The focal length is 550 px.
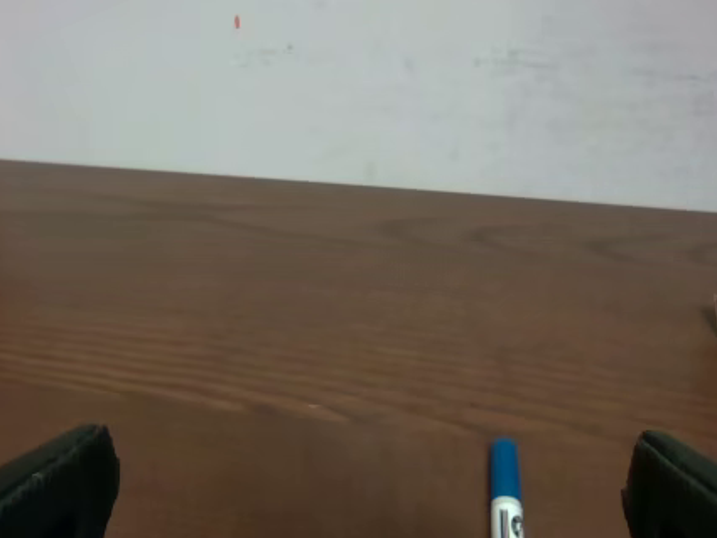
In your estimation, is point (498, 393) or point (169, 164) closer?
point (498, 393)

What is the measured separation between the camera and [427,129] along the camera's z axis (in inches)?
22.98

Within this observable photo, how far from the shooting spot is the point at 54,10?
0.574 m

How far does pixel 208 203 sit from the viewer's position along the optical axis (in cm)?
58.3

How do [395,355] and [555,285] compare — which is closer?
[395,355]

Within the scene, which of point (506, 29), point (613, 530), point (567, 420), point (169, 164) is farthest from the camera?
point (169, 164)

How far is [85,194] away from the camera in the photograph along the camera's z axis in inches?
23.39

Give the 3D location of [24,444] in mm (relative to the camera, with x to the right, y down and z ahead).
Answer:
(-186, 98, 307)

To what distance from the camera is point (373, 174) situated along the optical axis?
24.40 inches

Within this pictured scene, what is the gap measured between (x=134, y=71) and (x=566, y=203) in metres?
0.494

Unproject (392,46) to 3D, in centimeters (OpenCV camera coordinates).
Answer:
(3.4, -22.4, 54.6)

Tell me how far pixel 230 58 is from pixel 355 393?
0.400 metres

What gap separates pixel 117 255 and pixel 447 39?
0.373 meters

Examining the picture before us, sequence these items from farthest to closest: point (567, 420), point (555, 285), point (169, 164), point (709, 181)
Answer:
1. point (169, 164)
2. point (709, 181)
3. point (555, 285)
4. point (567, 420)

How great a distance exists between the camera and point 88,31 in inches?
22.79

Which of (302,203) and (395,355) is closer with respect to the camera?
(395,355)

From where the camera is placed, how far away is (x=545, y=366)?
0.372 meters

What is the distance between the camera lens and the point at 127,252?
493mm

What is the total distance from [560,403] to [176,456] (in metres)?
0.232

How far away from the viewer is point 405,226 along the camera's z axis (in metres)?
0.546

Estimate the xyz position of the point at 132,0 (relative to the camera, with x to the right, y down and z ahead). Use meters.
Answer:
(-0.231, -0.274, 0.557)

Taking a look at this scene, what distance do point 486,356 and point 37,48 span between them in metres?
0.576

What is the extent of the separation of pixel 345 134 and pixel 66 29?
0.316 metres
